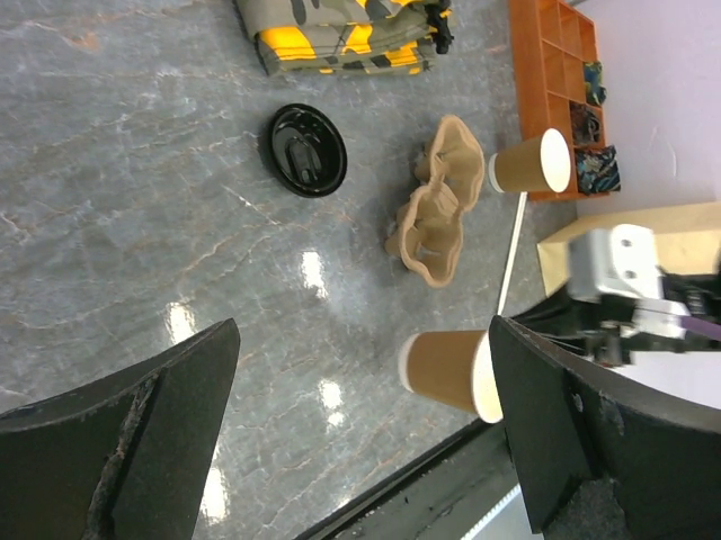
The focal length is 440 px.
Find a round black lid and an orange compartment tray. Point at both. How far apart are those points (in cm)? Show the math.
Round black lid: pixel (302, 149), depth ~ 42.8 cm
Orange compartment tray: pixel (548, 68), depth ~ 76.3 cm
Offset across the image ~ 44.6 cm
Depth offset = 76.3 - 42.8 = 33.5 cm
Distance = sqrt(offset across the image**2 + depth offset**2) = sqrt(44.6**2 + 33.5**2) = 55.8 cm
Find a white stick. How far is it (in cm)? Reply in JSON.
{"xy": [513, 253], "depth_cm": 70.3}
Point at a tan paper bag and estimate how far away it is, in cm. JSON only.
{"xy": [557, 263], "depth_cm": 75.0}
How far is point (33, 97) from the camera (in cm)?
29.0
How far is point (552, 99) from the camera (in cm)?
75.9
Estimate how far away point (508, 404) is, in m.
0.128
